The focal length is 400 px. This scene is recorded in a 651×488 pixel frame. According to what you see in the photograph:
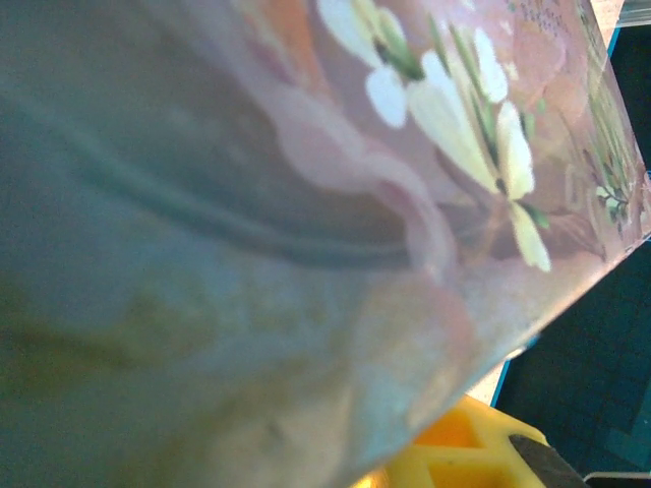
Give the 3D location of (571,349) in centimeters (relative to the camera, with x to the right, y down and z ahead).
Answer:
(38.5, 16.6, 61.4)

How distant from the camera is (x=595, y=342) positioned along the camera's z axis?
59.6 cm

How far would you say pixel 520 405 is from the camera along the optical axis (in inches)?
25.53

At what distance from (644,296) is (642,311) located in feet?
0.073

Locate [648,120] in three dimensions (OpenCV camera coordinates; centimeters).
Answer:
(49.1, -18.7, 59.5)

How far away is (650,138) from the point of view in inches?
23.31

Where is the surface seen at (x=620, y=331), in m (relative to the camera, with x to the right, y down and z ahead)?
(0.436, 0.131, 0.578)

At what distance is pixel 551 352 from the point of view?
2.071ft

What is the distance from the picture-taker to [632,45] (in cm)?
62.4

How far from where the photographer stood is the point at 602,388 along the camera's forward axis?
582 mm

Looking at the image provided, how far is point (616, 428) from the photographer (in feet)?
1.856

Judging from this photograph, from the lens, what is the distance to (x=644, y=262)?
0.573 m

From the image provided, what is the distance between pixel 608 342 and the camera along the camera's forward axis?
0.585m
